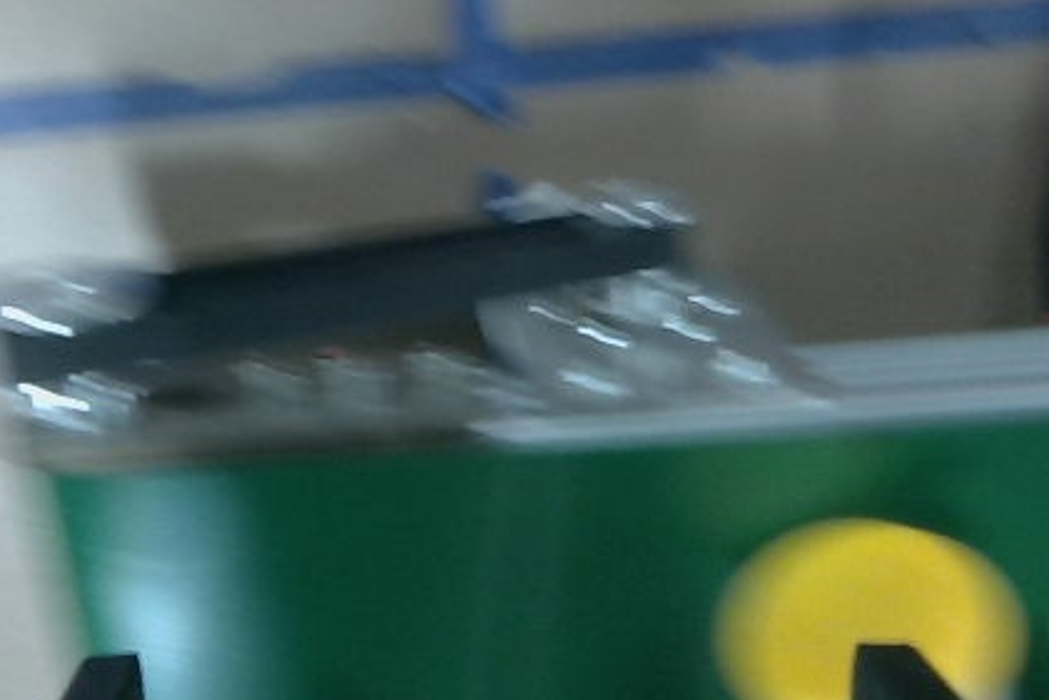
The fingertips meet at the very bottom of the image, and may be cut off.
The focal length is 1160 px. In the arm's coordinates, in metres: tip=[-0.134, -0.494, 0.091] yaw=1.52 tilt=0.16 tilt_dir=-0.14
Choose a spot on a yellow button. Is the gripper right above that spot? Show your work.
Yellow button: pixel (843, 581)
Spot straight below the gripper: (477, 562)
Gap right in the image ≈ 0.060 m
Gap up in the image ≈ -0.004 m
Image right, in the arm's axes = (cos(yaw), sin(yaw)) = (cos(1.52), sin(1.52)) = (0.051, 0.999)
Image up, in the arm's axes = (-sin(yaw), cos(yaw)) = (-0.999, 0.051)
Move = gap right · image right + gap up · image up = 0.060 · (0.051, 0.999) + (-0.004) · (-0.999, 0.051) = (0.007, 0.060) m
Goal = tip + move = (-0.134, -0.494) + (0.007, 0.060) = (-0.127, -0.434) m
Length of the move = √(0.007² + 0.060²) = 0.060 m
Lined up (within 0.02 m)? 0.060 ≥ 0.02, so no
